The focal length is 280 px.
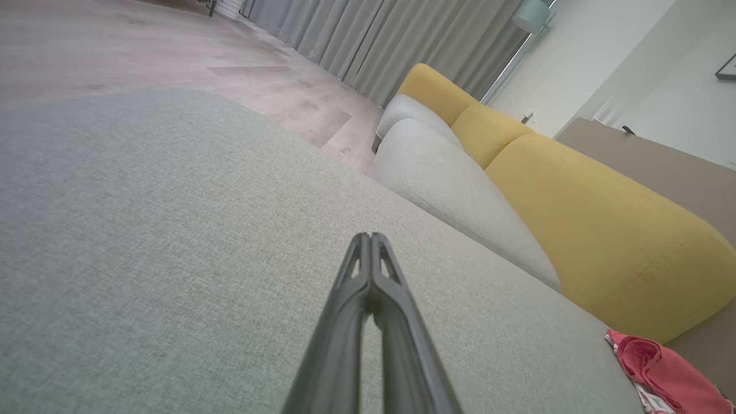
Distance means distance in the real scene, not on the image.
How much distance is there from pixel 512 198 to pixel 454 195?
689mm

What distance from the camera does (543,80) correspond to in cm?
221.0

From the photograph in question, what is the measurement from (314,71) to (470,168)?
7.830 feet

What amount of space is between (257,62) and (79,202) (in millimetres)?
2252

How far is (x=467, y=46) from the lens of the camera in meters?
3.104

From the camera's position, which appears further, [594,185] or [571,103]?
[571,103]

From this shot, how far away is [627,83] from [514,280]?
189.2 cm

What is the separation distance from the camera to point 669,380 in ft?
1.196

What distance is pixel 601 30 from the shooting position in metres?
1.827

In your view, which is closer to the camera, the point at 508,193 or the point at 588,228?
the point at 588,228

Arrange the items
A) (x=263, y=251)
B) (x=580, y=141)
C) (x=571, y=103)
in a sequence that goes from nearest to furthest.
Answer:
(x=263, y=251) < (x=580, y=141) < (x=571, y=103)

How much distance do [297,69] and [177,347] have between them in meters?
2.883

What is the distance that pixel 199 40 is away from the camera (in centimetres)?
170.4

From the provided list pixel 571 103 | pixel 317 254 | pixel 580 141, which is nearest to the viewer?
pixel 317 254

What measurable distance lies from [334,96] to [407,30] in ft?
4.537

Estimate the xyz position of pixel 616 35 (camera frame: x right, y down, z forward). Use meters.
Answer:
(1.554, -1.145, 1.644)

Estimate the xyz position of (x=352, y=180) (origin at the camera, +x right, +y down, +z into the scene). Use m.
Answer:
(-0.022, -0.056, 0.404)

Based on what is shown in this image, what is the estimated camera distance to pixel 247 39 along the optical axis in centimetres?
239.8

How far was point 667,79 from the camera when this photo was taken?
1.472m

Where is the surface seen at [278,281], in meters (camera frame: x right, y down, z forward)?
(-0.063, 0.044, 0.199)

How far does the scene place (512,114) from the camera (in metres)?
2.400

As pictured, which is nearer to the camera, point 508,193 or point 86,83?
point 86,83

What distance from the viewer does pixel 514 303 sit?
0.361 meters
